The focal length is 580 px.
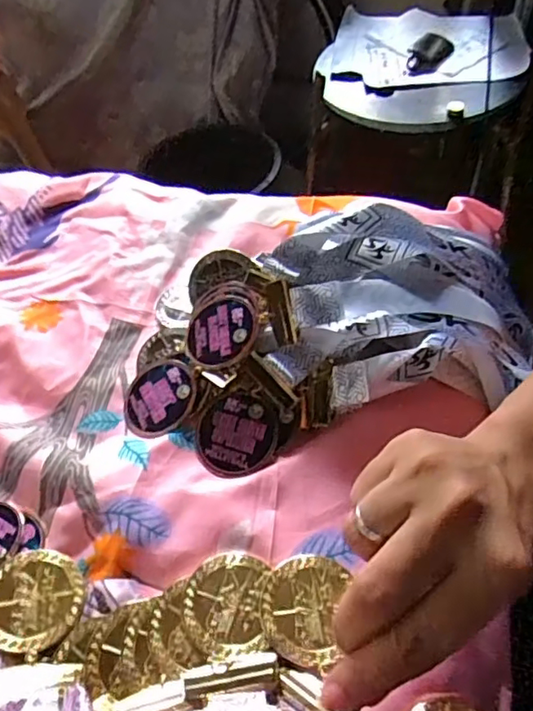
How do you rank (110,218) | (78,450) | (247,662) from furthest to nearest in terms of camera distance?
(110,218), (78,450), (247,662)

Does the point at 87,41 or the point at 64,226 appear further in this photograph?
the point at 87,41

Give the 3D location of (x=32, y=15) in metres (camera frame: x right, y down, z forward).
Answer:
(-0.557, -0.807, 1.319)

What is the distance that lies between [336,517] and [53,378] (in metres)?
0.206

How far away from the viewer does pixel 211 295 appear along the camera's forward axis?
0.388m

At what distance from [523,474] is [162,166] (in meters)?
1.218

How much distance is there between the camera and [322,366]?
359 millimetres

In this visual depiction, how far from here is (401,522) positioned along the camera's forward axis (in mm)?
228

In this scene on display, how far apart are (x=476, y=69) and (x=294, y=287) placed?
86.7 cm

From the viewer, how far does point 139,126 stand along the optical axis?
1554mm

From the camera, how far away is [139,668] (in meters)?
0.279

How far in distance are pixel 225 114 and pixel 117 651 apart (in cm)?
137.8

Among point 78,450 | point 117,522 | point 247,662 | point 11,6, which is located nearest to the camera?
point 247,662

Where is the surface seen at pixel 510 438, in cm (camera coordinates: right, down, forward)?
(11.4, 3.8, 27.8)

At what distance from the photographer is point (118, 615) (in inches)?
11.58

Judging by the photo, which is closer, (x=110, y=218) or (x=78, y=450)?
(x=78, y=450)

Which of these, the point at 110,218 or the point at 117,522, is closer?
the point at 117,522

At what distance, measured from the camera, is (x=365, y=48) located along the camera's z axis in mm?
1083

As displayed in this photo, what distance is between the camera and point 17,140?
1.275 metres

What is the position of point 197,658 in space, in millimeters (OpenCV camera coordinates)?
(-32, 141, 279)

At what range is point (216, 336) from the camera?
1.216ft

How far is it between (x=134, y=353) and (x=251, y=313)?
0.313 ft

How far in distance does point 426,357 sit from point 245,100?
4.135 feet
